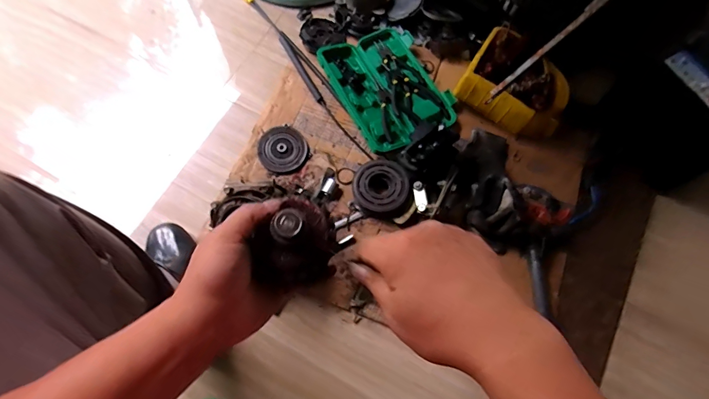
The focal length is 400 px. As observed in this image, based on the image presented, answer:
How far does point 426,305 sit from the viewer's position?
224 millimetres

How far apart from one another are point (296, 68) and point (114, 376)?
79.2 centimetres

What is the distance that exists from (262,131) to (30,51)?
3.179 feet

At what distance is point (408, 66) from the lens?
3.078 feet

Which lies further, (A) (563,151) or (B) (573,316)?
(A) (563,151)

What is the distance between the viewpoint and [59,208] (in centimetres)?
37.9

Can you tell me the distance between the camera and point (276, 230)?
321 mm

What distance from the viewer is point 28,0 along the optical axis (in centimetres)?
111.5

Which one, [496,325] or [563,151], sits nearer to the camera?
[496,325]

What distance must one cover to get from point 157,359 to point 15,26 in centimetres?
133.4

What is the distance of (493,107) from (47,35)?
1.334 meters

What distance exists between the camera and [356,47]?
96.3 cm

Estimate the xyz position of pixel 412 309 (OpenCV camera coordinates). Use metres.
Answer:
(0.033, 0.062, 0.227)

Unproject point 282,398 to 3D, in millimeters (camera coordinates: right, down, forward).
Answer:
(-131, 362, 732)

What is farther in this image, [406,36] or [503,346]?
[406,36]

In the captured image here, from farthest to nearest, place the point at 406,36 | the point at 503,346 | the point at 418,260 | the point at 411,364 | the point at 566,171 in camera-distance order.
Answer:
1. the point at 406,36
2. the point at 566,171
3. the point at 411,364
4. the point at 418,260
5. the point at 503,346

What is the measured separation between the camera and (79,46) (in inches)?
53.21

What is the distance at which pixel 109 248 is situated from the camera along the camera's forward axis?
0.435 meters

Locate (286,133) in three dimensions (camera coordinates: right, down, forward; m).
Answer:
(-0.147, -0.143, 0.874)

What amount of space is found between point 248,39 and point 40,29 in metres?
0.709

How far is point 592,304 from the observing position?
2.531 feet

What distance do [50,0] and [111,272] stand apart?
1203 millimetres

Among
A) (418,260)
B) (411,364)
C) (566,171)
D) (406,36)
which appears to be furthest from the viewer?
(406,36)
